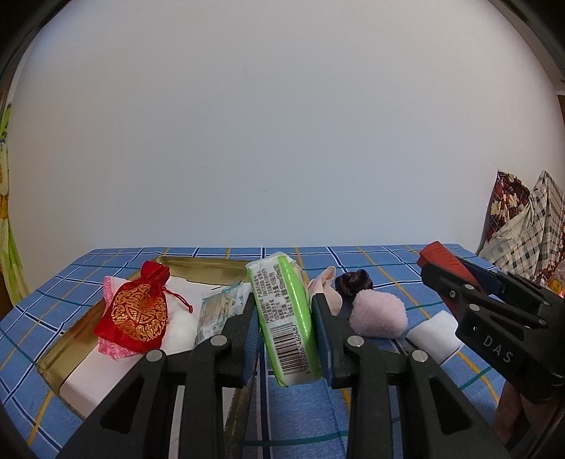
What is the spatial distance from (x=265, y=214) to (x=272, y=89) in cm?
28.8

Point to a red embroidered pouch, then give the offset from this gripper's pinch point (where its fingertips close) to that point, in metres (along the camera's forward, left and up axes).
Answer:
(136,311), offset (0.038, 0.144, -0.031)

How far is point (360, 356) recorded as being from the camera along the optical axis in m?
0.069

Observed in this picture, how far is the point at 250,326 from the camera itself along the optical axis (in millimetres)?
89

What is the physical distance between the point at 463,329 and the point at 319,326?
0.401 ft

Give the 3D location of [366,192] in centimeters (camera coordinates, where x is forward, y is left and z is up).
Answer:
(49.2, -19.7, 12.4)

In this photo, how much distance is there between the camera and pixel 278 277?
105 mm

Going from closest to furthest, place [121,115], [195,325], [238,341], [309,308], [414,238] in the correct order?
[238,341] < [309,308] < [195,325] < [121,115] < [414,238]

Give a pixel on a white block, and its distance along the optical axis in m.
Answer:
[433, 332], 0.212 m

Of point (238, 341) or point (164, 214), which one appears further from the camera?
point (164, 214)

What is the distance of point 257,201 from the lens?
0.475 metres

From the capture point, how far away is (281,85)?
1.268 feet

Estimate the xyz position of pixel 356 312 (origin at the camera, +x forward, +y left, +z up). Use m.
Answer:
(0.235, -0.083, -0.080)

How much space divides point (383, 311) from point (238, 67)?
535 mm

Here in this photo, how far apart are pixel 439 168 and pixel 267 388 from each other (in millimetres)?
657

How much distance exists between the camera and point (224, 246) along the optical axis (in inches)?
19.85

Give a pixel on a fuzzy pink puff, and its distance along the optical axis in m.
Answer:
(378, 314), 0.223 m

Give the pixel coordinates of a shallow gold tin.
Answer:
[53, 357]

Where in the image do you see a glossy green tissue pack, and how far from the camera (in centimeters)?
(283, 318), 9.9 centimeters

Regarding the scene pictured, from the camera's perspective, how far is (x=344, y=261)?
1.439 feet

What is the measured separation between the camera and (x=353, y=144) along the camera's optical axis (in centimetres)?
45.0
